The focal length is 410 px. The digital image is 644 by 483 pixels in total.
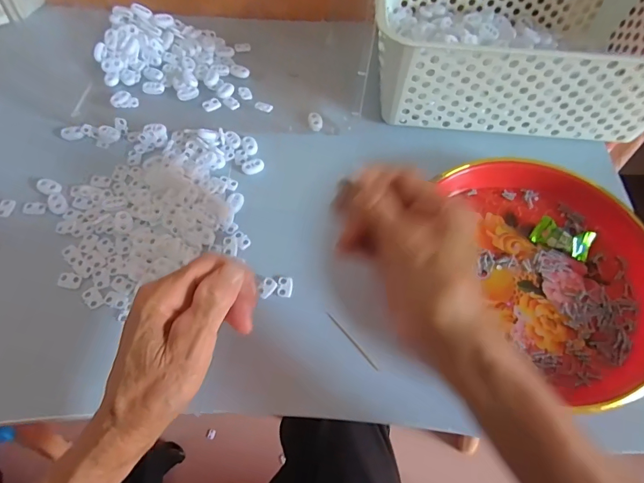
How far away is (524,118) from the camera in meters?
0.415

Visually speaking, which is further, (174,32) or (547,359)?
(174,32)

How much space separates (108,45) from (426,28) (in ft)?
1.131

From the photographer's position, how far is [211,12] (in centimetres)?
51.5

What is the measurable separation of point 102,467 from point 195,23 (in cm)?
46.2

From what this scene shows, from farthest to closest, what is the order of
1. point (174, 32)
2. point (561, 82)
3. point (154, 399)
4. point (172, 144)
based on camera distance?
1. point (174, 32)
2. point (172, 144)
3. point (561, 82)
4. point (154, 399)

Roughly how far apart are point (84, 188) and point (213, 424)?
73.9cm

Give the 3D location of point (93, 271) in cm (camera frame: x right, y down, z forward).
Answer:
(-19.3, 2.6, 34.8)

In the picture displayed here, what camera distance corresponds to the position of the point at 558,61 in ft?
1.140

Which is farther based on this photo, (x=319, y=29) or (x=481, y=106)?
(x=319, y=29)

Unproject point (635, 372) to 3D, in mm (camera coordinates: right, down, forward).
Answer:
(235, 98, 309)

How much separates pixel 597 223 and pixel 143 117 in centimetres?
45.5

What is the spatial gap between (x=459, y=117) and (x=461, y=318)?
0.269 m

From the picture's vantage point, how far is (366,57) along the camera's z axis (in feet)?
1.224

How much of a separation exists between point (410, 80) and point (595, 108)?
7.12 inches

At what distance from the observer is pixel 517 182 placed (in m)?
0.398

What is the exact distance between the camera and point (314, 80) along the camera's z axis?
46.2 cm

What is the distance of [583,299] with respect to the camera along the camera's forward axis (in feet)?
1.141

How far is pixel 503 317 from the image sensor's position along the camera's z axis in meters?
0.343

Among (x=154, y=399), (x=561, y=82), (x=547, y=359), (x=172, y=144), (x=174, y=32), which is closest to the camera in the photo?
(x=154, y=399)

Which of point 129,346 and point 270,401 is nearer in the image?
point 129,346

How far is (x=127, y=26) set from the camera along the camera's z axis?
0.454 metres

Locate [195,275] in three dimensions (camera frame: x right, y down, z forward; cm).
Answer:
(-7.6, 2.1, 24.9)
